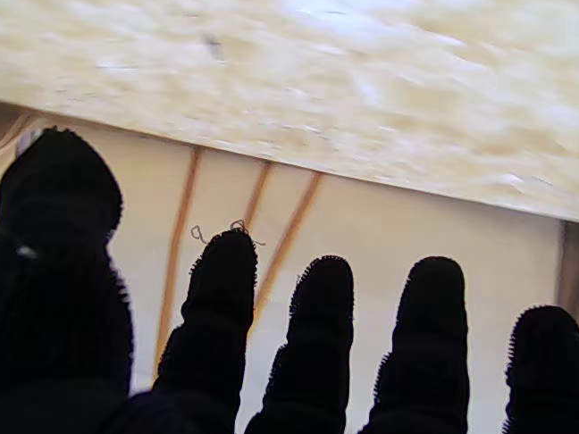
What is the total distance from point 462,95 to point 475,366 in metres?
0.27

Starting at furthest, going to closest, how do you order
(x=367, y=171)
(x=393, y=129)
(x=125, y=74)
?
(x=367, y=171) > (x=125, y=74) > (x=393, y=129)

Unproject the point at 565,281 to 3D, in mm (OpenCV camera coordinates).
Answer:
(262, 62, 478)

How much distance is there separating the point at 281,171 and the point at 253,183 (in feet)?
0.11

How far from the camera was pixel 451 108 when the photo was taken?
0.31 m

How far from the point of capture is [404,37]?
0.838 feet

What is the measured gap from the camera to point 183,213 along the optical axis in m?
0.54

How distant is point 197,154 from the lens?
1.892 ft

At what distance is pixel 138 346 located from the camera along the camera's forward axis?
0.49 m

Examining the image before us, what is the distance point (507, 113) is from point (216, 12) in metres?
0.18

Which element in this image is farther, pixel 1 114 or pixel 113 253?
pixel 1 114

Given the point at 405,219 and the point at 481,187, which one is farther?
the point at 405,219

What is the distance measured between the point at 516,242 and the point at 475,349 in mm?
115

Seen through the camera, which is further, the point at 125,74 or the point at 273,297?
the point at 273,297

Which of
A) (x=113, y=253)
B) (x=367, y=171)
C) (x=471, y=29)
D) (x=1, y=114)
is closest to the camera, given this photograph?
(x=471, y=29)

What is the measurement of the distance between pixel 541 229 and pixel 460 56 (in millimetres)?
302

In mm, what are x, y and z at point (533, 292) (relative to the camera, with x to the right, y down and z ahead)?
(232, 72, 475)

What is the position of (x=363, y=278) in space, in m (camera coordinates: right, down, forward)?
(0.073, 0.061, 0.490)

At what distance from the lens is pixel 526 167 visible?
372mm

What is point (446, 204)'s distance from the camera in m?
0.51

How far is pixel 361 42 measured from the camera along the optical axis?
0.890ft

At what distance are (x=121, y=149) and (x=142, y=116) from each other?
10.4cm

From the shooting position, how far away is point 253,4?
0.26 metres
